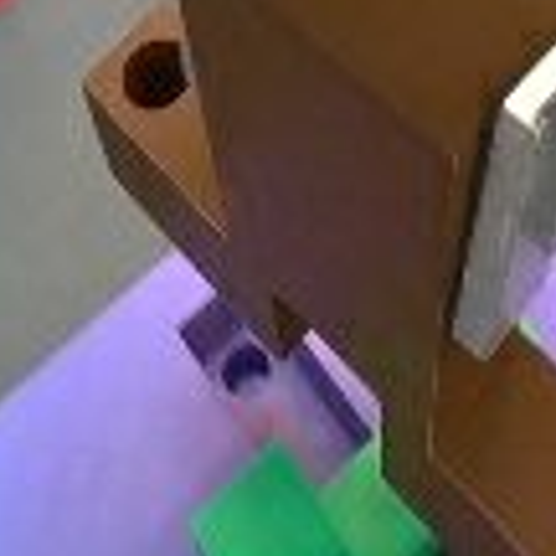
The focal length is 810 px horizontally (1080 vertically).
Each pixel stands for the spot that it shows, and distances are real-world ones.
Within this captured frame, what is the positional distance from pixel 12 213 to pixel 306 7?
307mm

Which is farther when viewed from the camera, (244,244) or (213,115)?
(244,244)

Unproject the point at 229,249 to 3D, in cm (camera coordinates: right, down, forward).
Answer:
(-1.2, -0.5, 20.9)

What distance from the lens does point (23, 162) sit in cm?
41.9

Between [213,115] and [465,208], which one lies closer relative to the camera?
[465,208]

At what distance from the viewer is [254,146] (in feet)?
0.536

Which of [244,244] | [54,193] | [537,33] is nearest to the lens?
[537,33]

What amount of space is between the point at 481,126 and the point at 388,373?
0.205 feet

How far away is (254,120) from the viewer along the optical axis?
157 millimetres

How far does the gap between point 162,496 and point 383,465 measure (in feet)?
0.323

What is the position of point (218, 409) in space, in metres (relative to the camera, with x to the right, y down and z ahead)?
(-0.021, 0.035, 0.285)

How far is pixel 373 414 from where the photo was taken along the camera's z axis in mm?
280

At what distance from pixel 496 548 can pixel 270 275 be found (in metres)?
0.070

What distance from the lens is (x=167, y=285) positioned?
0.310m

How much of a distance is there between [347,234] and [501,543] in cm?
6.3

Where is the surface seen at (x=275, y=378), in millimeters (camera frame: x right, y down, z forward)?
(-1, 29, 311)

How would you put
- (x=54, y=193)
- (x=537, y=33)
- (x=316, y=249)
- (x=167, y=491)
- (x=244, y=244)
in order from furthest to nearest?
1. (x=54, y=193)
2. (x=167, y=491)
3. (x=244, y=244)
4. (x=316, y=249)
5. (x=537, y=33)

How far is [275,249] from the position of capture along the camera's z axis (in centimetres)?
18.4

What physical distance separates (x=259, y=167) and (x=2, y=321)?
0.247 meters

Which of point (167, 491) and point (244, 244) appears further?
point (167, 491)

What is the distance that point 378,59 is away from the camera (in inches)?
4.88

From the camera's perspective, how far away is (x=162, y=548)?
26.5cm

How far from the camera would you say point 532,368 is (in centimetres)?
18.3
